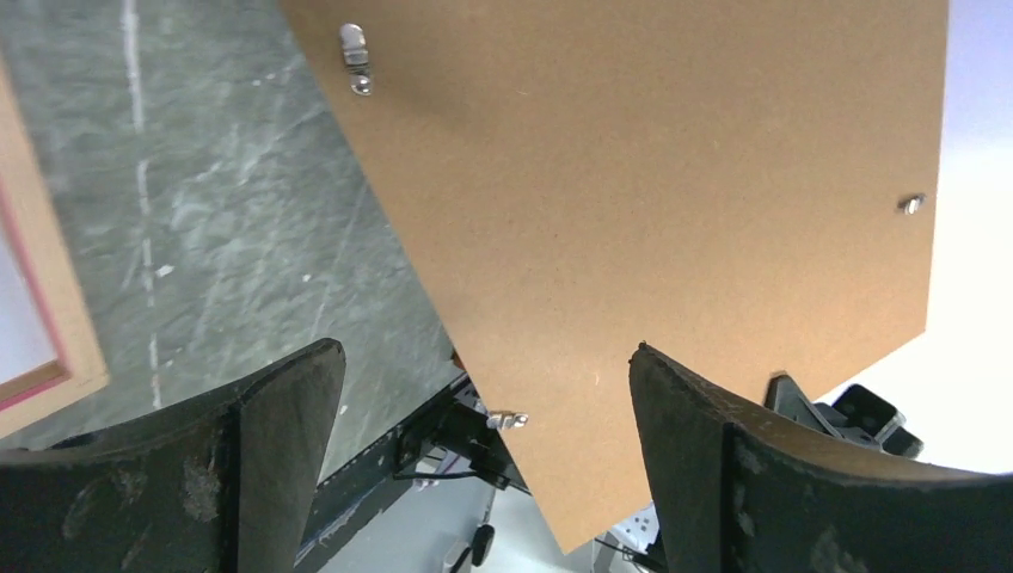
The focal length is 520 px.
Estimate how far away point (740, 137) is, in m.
0.247
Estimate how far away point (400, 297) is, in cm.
52.8
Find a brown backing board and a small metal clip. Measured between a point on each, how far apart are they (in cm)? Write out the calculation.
Brown backing board: pixel (645, 160), depth: about 23.4 cm
Small metal clip: pixel (504, 420), depth: about 26.2 cm
Gap across the image: about 14.1 cm
Depth gap = 26.2 - 23.4 = 2.8 cm
Straight-line distance = sqrt(gap across the image^2 + depth gap^2) = sqrt(14.1^2 + 2.8^2) = 14.4 cm
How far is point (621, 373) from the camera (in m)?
0.277
